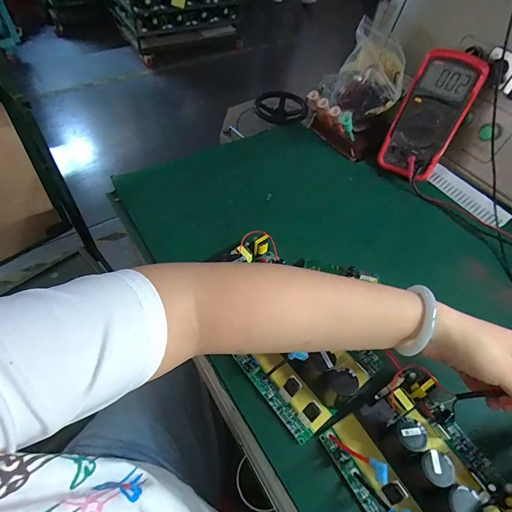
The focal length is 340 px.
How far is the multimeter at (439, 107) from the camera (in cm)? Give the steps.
Edges: (464, 51), (399, 174)
Actual span ≈ 23.6 cm
Span in the image = √((464 − 399)² + (174 − 51)²) = 139 px
Distance = focal length × actual span ÷ span in the image = 340 × 23.6 ÷ 139 = 57.7 cm
